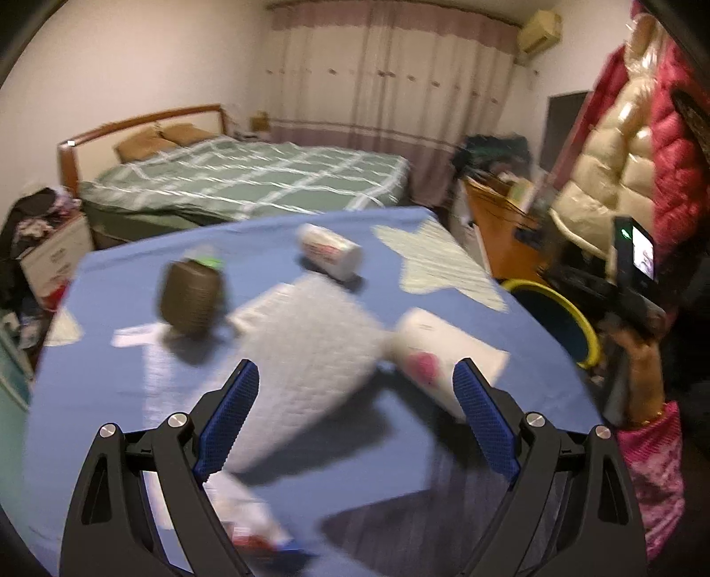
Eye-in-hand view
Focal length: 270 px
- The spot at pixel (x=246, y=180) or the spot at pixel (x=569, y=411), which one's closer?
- Closer: the spot at pixel (x=569, y=411)
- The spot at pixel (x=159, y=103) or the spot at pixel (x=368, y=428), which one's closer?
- Closer: the spot at pixel (x=368, y=428)
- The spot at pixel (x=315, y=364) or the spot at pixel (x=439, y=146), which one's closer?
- Closer: the spot at pixel (x=315, y=364)
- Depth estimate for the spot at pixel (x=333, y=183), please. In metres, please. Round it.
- Maybe 1.2 meters.
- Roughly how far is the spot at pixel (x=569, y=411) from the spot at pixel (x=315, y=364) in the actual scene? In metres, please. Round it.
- Looks like 0.3 meters.
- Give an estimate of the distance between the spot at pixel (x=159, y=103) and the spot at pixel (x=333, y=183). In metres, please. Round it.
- They're about 2.0 meters apart.
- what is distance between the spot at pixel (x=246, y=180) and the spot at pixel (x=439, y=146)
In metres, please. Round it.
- It's about 2.2 meters.
